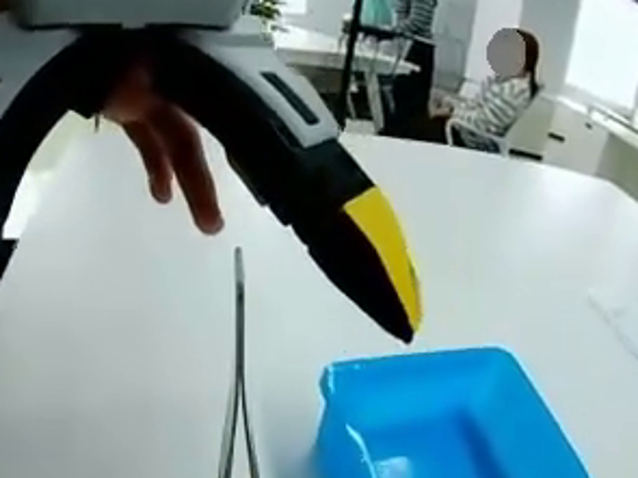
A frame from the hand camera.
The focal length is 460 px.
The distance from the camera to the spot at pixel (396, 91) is 240 centimeters.
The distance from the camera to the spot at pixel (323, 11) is 397 centimeters.
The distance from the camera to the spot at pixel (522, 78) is 187 centimeters.
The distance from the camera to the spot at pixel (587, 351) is 36 centimeters.
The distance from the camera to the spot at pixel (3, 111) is 10 centimeters.
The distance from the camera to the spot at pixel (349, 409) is 23 centimeters.
